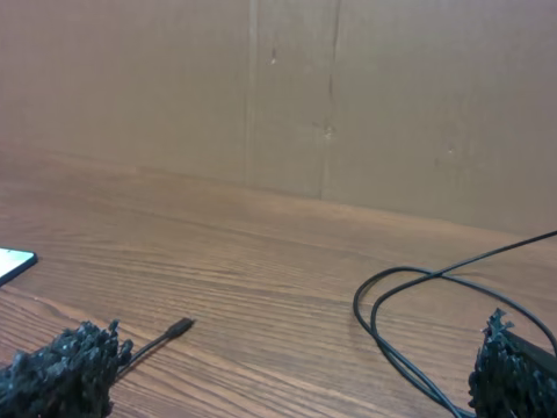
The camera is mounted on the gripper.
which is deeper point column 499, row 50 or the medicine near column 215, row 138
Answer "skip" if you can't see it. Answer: skip
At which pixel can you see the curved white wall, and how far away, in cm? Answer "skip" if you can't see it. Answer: skip
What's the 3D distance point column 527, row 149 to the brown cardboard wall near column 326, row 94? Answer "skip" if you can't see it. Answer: 31 cm.
